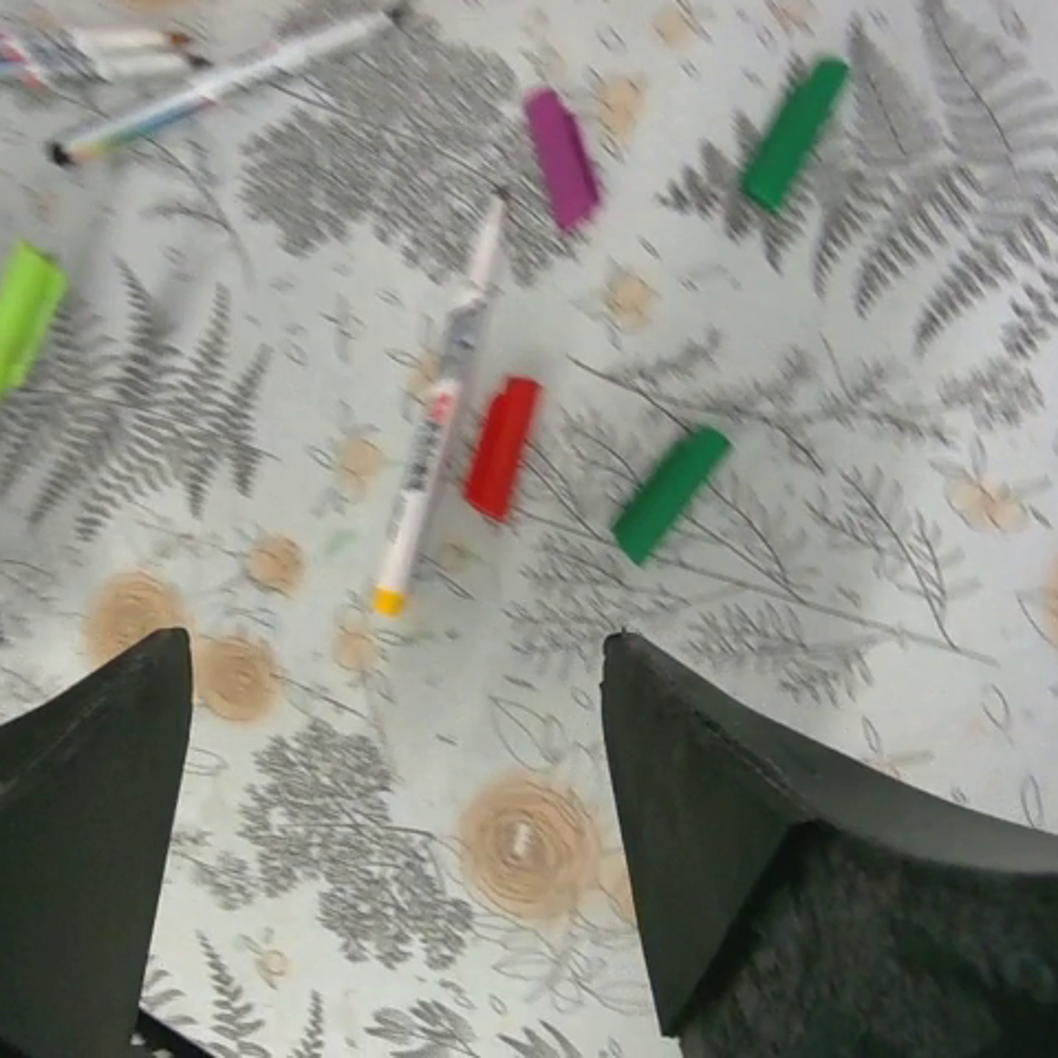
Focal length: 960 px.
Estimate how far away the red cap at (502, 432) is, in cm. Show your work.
Real span ≈ 4.0 cm
Edge pixels: (483, 511), (517, 377)
Apparent span = √((517 - 483)² + (511 - 377)²) = 138 px
Distance from the camera = focal length · real span / apparent span = 960 · 4.0 / 138 = 27.8 cm
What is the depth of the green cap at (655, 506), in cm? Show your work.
Real span ≈ 4.1 cm
Edge pixels: (622, 550), (714, 431)
Apparent span = √((714 - 622)² + (550 - 431)²) = 150 px
Distance from the camera = focal length · real span / apparent span = 960 · 4.1 / 150 = 26.2 cm
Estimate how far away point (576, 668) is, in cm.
27.8
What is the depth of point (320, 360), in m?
0.308
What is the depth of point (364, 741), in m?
0.297
